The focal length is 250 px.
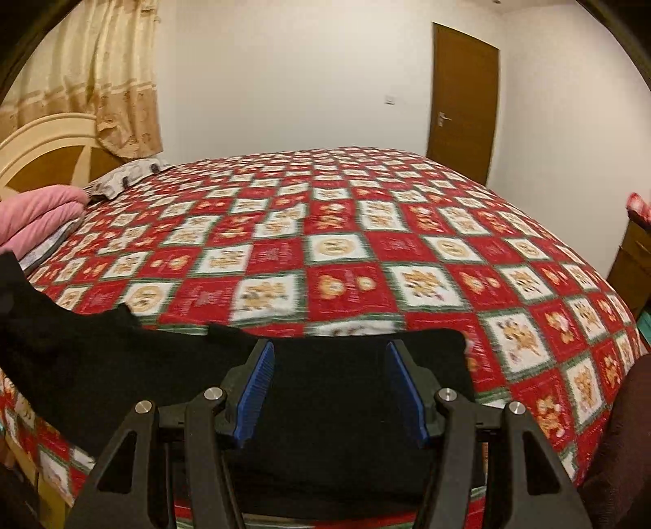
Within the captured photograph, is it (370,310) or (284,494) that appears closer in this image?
(284,494)

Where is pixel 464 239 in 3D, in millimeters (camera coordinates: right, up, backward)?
(253, 78, -413)

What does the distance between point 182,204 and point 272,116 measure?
1.789 meters

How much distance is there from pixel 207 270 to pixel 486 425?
35.6 cm

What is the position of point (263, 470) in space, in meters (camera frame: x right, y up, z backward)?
(-0.043, -0.128, -0.130)

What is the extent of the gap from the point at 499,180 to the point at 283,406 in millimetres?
3108

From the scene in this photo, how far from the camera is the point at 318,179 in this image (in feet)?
2.337

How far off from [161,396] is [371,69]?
258.8cm

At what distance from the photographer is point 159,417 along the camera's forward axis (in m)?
0.062

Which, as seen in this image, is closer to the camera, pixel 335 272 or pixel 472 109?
pixel 335 272

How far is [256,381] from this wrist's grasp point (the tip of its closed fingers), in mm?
50

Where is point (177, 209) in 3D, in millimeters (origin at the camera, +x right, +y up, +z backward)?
(-379, 180, -533)

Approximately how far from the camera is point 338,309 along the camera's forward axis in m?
0.261

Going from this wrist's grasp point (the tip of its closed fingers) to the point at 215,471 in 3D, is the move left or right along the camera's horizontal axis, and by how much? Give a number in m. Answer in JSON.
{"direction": "left", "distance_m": 0.029}

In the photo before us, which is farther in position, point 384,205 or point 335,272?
point 384,205

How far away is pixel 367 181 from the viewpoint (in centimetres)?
67.3

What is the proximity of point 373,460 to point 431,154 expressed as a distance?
2.716m

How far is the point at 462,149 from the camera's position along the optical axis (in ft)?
7.067

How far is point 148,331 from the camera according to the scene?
19.9 cm

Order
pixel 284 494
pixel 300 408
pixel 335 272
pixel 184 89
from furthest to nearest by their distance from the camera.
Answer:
pixel 184 89, pixel 335 272, pixel 300 408, pixel 284 494

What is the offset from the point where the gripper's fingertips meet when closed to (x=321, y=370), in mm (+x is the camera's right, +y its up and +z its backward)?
(-6, -33, -57)

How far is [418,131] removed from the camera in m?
2.068

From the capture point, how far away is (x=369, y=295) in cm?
27.7

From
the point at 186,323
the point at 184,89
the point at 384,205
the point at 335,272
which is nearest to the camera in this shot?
the point at 186,323

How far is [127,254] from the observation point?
363 millimetres

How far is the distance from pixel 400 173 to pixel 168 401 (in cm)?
91.4

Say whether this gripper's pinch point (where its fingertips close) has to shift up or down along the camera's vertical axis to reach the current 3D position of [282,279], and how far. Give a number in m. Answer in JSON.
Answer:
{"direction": "up", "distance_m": 0.039}
